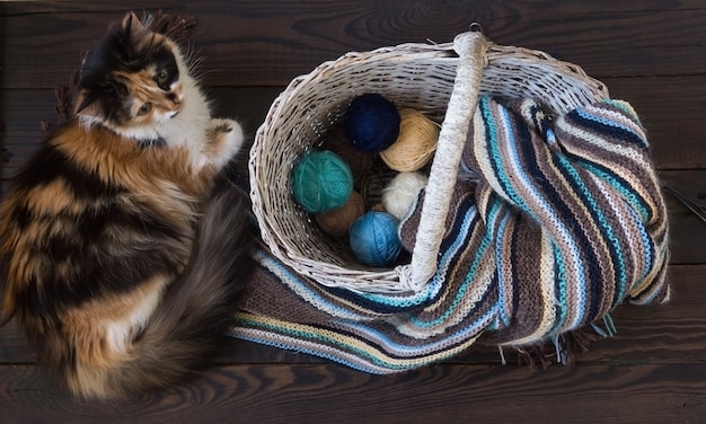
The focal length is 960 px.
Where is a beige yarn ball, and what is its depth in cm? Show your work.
Location: (412, 142)
Edge pixels: (398, 170), (425, 116)
Span in pixels = √((425 − 398)² + (170 − 116)²) = 60 px
True span ≈ 7.6 cm
Depth = focal length × true span / span in pixels = 960 × 7.6 / 60 = 121.6 cm
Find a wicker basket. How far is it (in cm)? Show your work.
Location: (415, 89)
Edge pixels: (263, 228), (540, 52)
Span in pixels = √((540 − 263)² + (228 − 52)²) = 328 px
True span ≈ 38.5 cm
Depth = focal length × true span / span in pixels = 960 × 38.5 / 328 = 112.7 cm
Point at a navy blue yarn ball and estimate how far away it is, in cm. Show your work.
Location: (371, 123)
Edge pixels: (371, 93), (373, 152)
Span in pixels = √((373 − 371)² + (152 − 93)²) = 59 px
True span ≈ 7.3 cm
Depth = focal length × true span / span in pixels = 960 × 7.3 / 59 = 118.8 cm
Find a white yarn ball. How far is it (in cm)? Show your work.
Location: (403, 193)
Edge pixels: (387, 212), (418, 173)
Span in pixels = √((418 − 387)² + (212 − 173)²) = 50 px
True span ≈ 6.3 cm
Depth = focal length × true span / span in pixels = 960 × 6.3 / 50 = 121.0 cm
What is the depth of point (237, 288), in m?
1.22
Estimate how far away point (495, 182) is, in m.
1.07
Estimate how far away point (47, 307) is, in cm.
112.4
